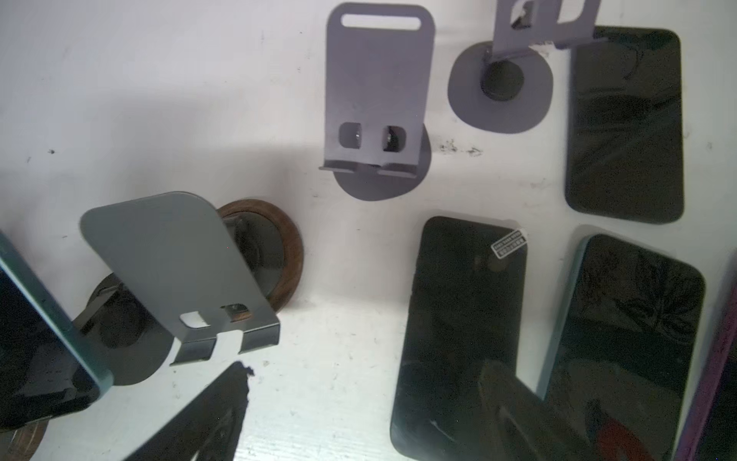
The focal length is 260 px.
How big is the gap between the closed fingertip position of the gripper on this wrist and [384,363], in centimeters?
9.6

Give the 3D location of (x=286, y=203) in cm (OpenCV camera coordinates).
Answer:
(-6.6, -1.8, 21.4)

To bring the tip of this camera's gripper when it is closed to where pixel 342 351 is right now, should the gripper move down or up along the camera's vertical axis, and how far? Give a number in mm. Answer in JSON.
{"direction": "down", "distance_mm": 33}

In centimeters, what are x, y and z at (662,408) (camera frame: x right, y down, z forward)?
(17.4, 10.0, 15.2)

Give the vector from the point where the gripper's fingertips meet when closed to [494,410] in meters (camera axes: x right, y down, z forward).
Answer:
(0.043, 0.006, -0.009)

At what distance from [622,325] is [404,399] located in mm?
145

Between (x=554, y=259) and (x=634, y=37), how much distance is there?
0.601 ft

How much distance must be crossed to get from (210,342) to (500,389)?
0.169 meters

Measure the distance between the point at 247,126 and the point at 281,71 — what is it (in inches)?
2.33

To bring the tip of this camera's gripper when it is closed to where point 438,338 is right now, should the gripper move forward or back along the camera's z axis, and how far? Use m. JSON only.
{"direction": "forward", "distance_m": 0.083}

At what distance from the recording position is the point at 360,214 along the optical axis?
20.6cm

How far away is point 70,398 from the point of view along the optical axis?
138 mm

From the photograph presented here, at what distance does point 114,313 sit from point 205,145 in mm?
142

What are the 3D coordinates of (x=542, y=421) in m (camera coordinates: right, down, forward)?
(0.044, 0.046, 0.066)

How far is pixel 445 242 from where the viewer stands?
188 millimetres

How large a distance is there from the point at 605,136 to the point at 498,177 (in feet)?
0.268

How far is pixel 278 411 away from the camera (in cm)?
18.0

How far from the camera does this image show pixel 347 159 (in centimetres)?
16.2

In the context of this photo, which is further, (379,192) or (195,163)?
(195,163)

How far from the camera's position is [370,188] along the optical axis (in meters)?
0.210

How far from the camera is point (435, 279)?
7.28 inches

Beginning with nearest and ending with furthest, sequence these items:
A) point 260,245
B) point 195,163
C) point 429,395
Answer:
point 429,395 < point 260,245 < point 195,163

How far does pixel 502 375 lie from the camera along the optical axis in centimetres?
8.3

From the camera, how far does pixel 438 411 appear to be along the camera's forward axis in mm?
169

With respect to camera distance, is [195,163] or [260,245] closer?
[260,245]

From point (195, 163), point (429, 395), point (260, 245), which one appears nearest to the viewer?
point (429, 395)
